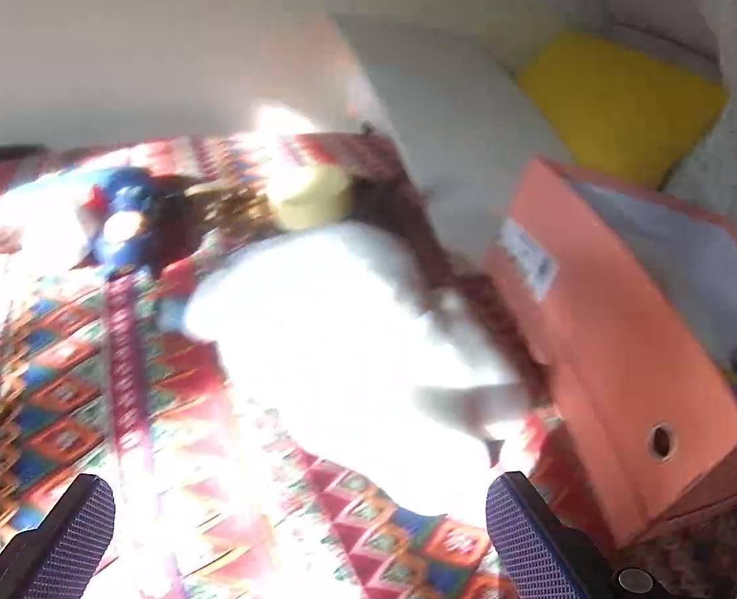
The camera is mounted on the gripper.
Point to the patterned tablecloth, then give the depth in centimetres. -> 184,552, 16.5 cm
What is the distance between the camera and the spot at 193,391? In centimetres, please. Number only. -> 23.6
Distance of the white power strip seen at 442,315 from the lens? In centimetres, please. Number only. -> white power strip not found
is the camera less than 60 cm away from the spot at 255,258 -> yes
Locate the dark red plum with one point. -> not in this picture
